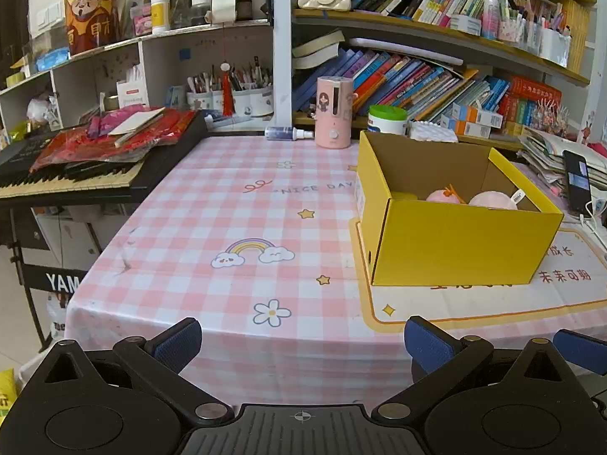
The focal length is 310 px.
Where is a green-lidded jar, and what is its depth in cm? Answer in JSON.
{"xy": [386, 119], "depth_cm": 64.6}
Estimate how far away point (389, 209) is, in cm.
29.6
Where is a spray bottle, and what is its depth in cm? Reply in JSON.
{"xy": [288, 134], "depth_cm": 73.1}
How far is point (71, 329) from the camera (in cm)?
32.9
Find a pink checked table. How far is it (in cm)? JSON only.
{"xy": [236, 223], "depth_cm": 46.1}
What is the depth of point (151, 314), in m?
0.32
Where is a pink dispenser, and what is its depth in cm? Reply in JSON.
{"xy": [334, 112], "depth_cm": 65.1}
